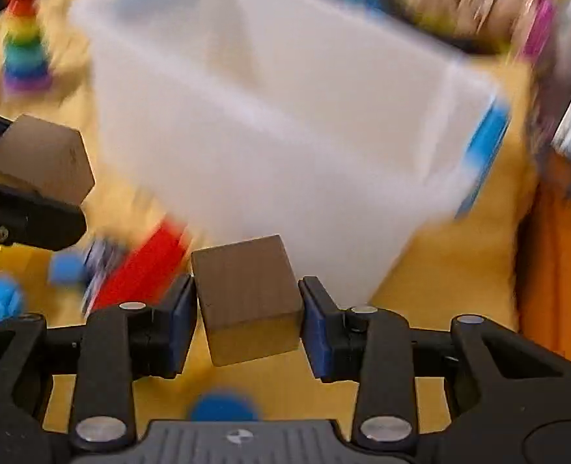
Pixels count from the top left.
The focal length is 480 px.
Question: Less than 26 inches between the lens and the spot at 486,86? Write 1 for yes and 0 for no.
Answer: 1

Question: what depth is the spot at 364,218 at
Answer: Approx. 23.2 centimeters

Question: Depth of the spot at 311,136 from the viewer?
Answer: Approx. 21.6 centimeters

